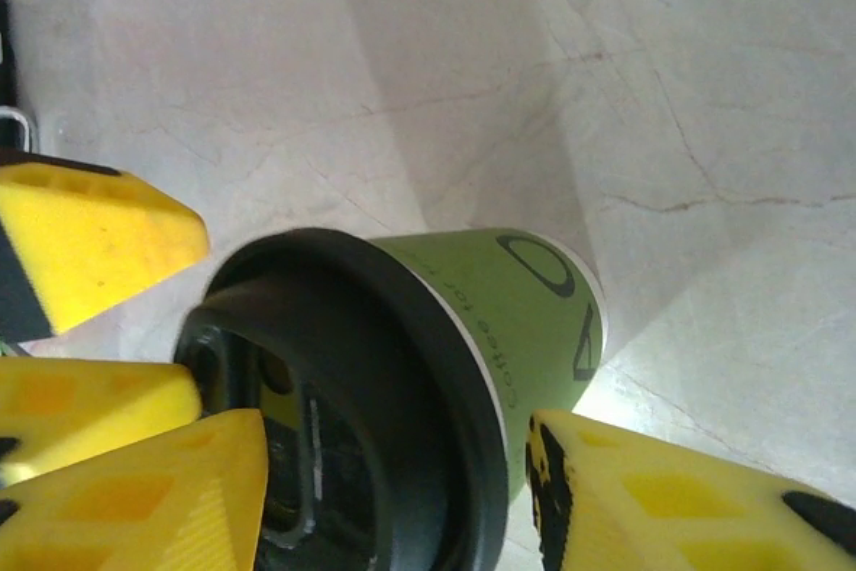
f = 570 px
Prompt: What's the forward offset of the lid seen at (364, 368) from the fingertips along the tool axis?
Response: about 0.008 m

